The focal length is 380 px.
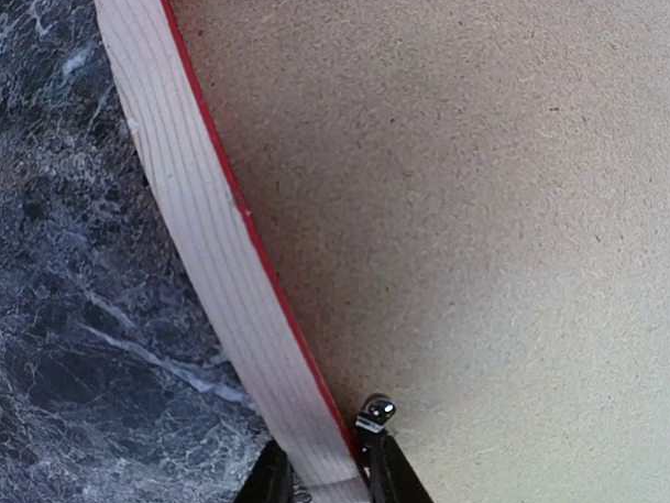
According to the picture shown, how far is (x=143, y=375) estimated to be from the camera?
3.88 inches

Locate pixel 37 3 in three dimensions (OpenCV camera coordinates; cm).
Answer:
(-8.9, -7.6, 7.2)

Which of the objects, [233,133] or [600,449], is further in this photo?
[600,449]

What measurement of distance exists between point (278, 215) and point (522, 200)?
61 millimetres

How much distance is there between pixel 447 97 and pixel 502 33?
2.4cm

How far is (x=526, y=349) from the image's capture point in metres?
0.09

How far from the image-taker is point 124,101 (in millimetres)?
76

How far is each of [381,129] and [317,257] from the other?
0.110 ft

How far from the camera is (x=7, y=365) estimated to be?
0.10m

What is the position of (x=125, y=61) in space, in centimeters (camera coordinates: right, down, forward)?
(-5.0, -4.6, 7.3)

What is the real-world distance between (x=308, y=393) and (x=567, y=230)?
0.259ft

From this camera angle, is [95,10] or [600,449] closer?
[95,10]

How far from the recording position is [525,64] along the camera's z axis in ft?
0.26

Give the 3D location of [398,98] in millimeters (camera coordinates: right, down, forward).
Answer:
(15, -35, 82)

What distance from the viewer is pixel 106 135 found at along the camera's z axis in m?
0.08

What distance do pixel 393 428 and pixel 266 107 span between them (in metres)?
0.09

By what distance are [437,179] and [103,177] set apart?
85 millimetres

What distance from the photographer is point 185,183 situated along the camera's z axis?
7.7cm

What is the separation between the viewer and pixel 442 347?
94 mm

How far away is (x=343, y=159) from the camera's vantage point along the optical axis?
8.5 centimetres
